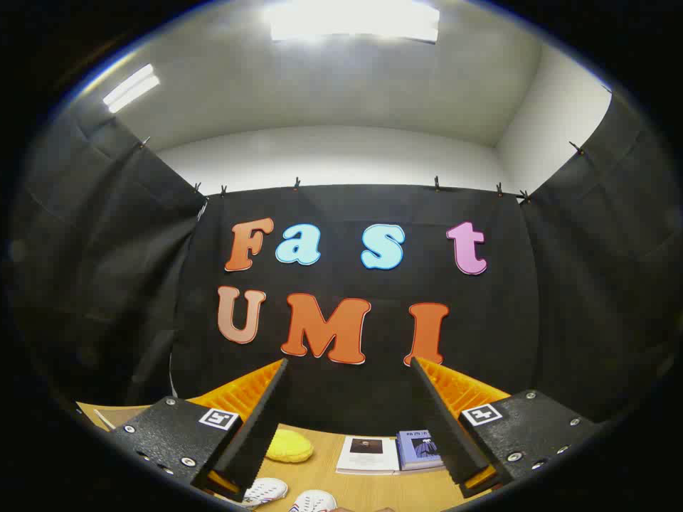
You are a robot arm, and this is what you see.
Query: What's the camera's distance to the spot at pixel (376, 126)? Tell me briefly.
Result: The camera is separated from the spot at pixel (376, 126) by 7.5 feet.
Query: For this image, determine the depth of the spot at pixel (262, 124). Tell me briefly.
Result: Seen from the camera, the spot at pixel (262, 124) lies at a depth of 7.7 feet.
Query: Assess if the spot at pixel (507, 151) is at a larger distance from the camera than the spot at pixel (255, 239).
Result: yes
